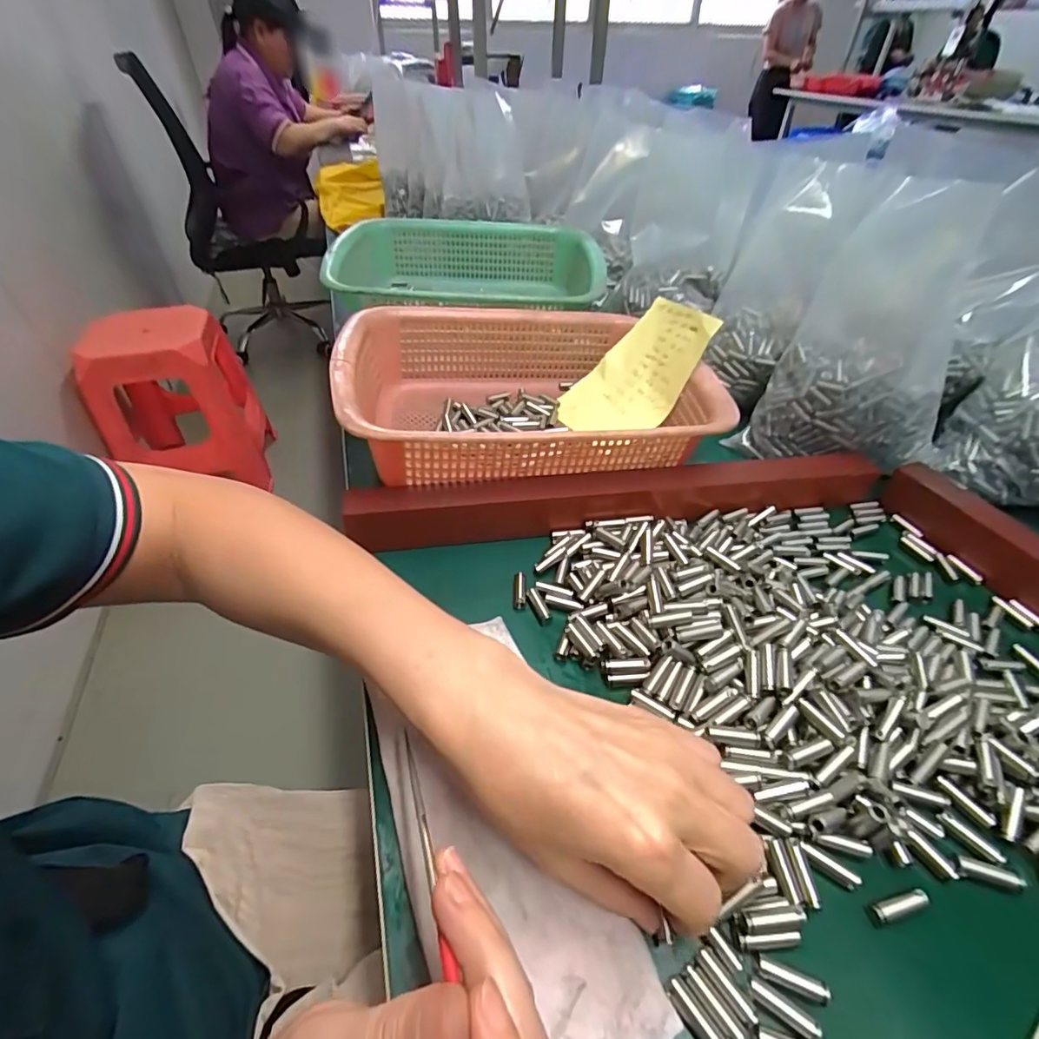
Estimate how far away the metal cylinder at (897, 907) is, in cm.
21.1
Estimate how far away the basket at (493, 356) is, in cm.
43.8
